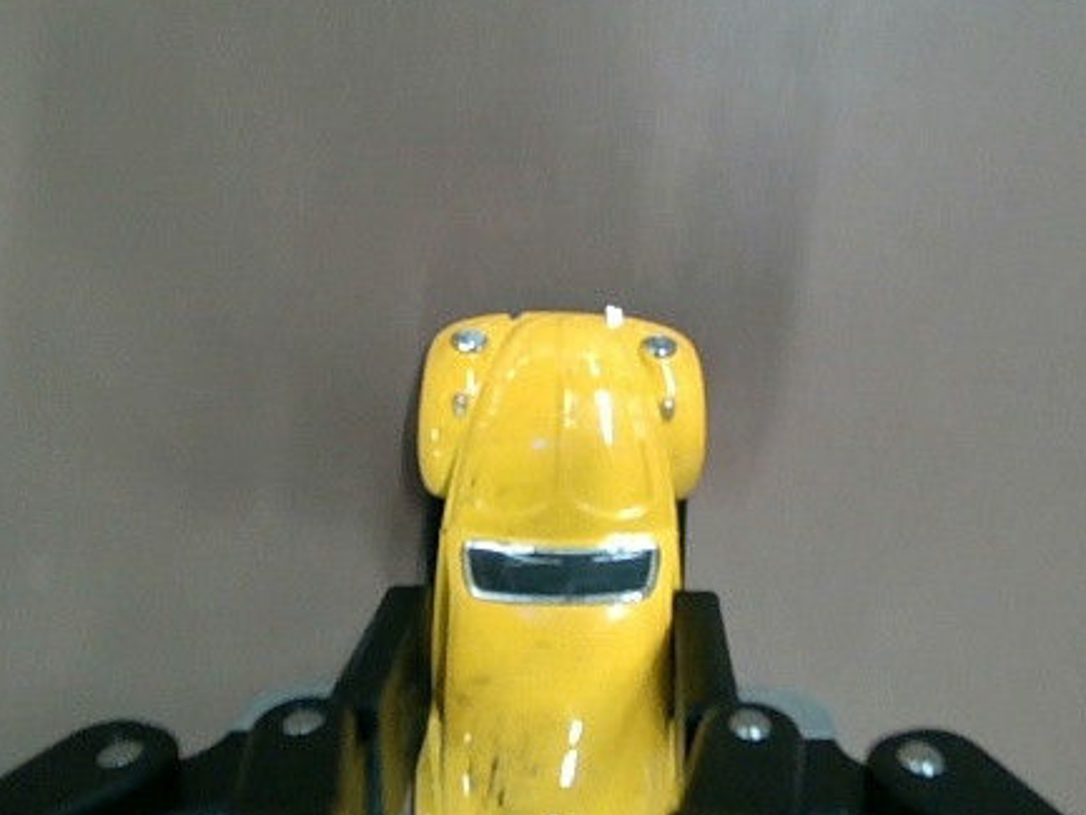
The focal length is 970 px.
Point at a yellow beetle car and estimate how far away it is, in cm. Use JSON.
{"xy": [560, 420], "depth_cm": 14.4}
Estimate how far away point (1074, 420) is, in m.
0.18
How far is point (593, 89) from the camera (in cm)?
17.3
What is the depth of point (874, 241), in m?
0.18
